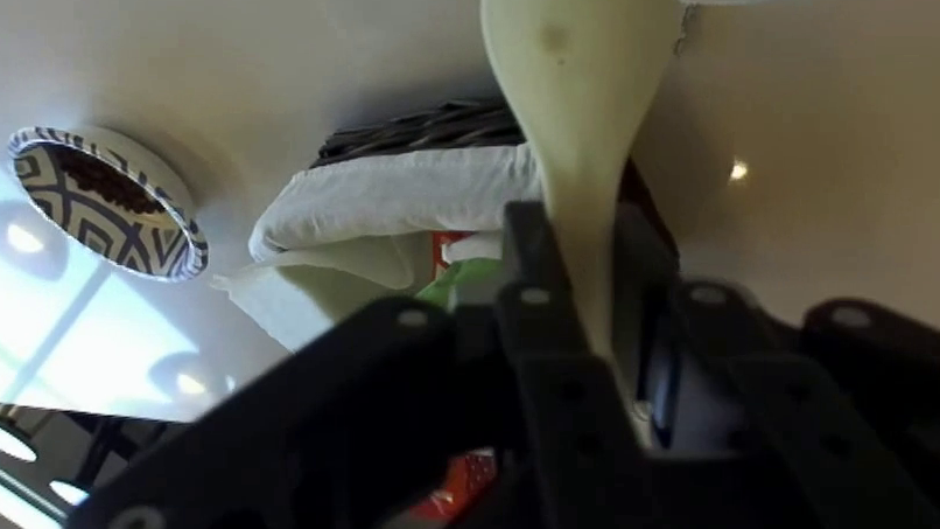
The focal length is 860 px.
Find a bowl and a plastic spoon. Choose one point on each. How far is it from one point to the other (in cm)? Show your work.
Bowl: pixel (119, 209), depth ≈ 61.9 cm
Plastic spoon: pixel (579, 8), depth ≈ 15.7 cm
Gap in the image plane ≈ 25.0 cm
Depth gap = 61.9 - 15.7 = 46.2 cm
Distance = √(gap in the image plane² + depth gap²) = √(25.0² + 46.2²) = 52.5 cm
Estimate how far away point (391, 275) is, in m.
0.394
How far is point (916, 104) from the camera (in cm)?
32.5
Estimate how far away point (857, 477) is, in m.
0.083
